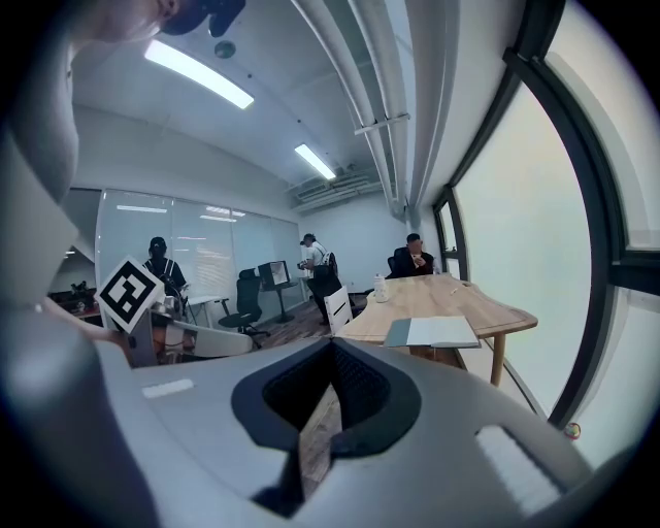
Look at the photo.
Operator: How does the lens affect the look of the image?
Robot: The wide fisheye lens makes straight lines look curved and leaves the corners dark.
Operator: Can you tell how far the spot at pixel 437,291 is from the camera in metres? A rough figure will do.
Robot: 0.9 meters.
Operator: Please report the distance between the lens and the spot at pixel 215,266. I need it in metres. A rough figure will do.
Robot: I'd say 2.2 meters.
Operator: How far into the scene is the spot at pixel 265,337, counting from the camera in metres? A rough figure will do.
Robot: Approximately 2.2 meters.
Operator: Say which is more distant from the camera: the spot at pixel 327,244 or the notebook at 432,331.
Robot: I think the spot at pixel 327,244.
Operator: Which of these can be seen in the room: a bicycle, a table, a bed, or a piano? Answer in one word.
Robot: Table
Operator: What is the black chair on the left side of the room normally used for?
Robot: Sitting at a desk
